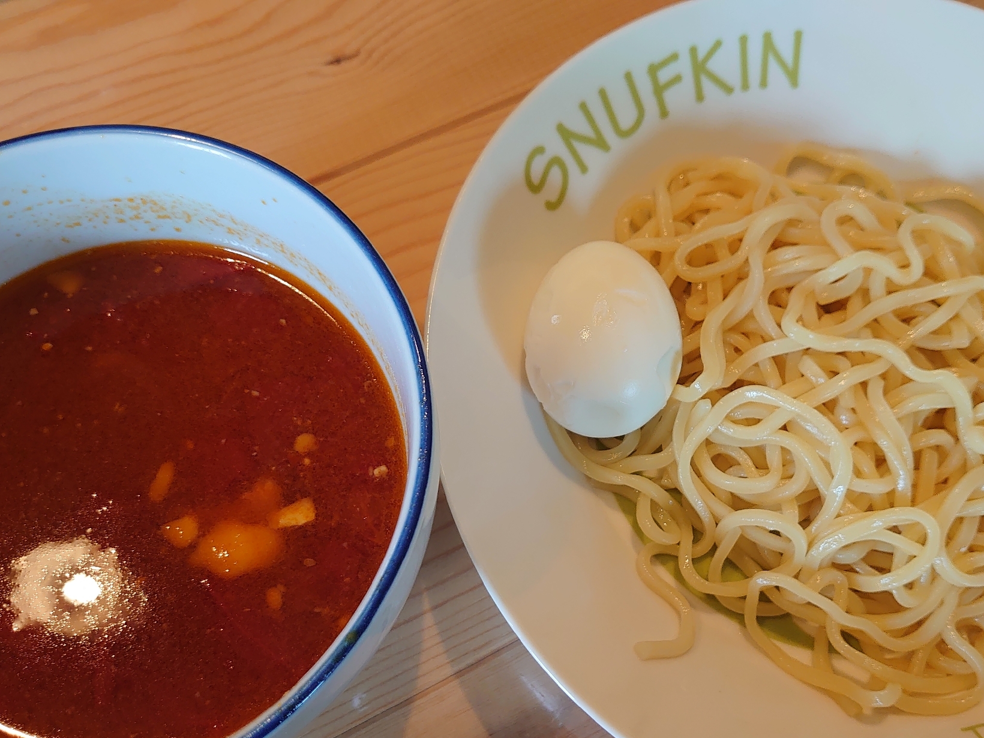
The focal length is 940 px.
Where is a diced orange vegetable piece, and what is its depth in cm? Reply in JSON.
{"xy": [236, 548], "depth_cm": 22.2}
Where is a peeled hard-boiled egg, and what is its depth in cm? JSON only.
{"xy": [602, 339], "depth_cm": 26.4}
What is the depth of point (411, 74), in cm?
31.7
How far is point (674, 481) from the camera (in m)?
0.299
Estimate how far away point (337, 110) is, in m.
0.312
